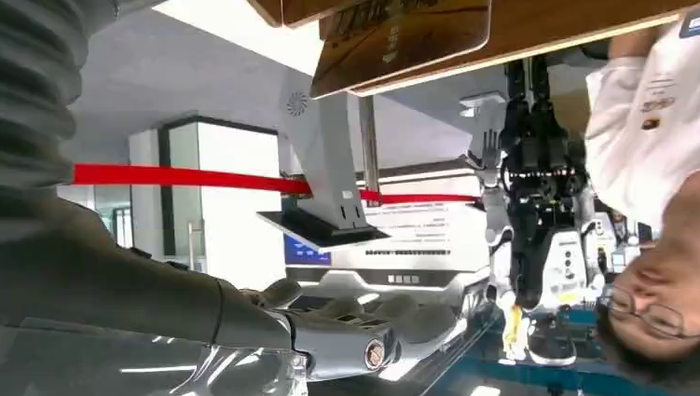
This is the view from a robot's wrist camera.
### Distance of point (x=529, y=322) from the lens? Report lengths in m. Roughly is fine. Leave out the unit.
2.0

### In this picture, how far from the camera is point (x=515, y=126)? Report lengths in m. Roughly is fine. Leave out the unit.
1.9

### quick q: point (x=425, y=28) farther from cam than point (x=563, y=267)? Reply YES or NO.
NO.

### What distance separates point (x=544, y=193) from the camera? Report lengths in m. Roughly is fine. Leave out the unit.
1.9

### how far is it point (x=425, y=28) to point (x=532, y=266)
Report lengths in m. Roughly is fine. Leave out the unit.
2.0

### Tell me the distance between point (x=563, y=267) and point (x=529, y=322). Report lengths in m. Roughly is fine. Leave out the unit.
0.3

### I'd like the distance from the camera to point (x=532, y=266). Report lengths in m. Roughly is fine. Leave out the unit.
1.9

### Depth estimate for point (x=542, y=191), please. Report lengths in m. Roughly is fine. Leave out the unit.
1.9

